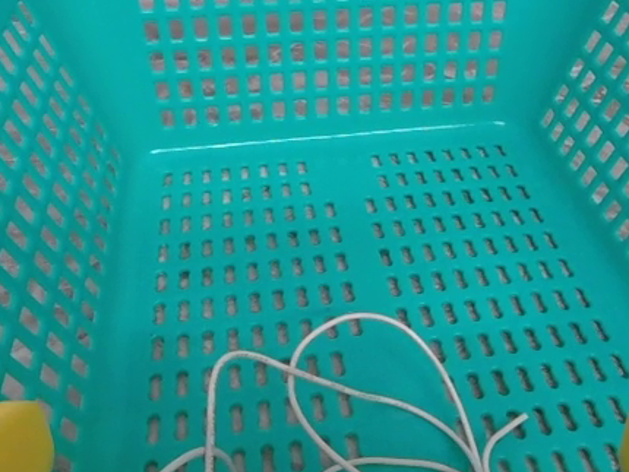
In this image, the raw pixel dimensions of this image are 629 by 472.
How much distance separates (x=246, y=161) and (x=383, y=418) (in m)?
0.138

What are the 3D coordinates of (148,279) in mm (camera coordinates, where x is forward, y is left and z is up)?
(227, 65, -17)

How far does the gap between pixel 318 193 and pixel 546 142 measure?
0.111m

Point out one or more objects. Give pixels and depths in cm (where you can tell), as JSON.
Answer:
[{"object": "pale cable", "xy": [366, 317]}, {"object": "teal plastic basket", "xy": [319, 29], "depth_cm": 24.8}]

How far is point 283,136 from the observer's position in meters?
0.280

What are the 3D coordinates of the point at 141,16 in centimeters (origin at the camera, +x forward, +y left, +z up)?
(23.0, 7.0, 8.9)

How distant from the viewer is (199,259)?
9.24 inches

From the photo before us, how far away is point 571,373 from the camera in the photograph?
0.199m

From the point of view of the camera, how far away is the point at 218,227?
0.807 feet

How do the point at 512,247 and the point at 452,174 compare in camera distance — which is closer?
the point at 512,247

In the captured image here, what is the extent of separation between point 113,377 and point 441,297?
12.1 centimetres

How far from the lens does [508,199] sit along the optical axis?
25.7 centimetres

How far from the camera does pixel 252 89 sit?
0.860 feet

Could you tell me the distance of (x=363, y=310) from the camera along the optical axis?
217mm

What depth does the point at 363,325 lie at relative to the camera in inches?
8.36

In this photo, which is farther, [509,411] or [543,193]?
[543,193]

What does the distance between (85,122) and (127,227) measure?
4.6 centimetres

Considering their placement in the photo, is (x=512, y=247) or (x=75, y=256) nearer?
(x=75, y=256)
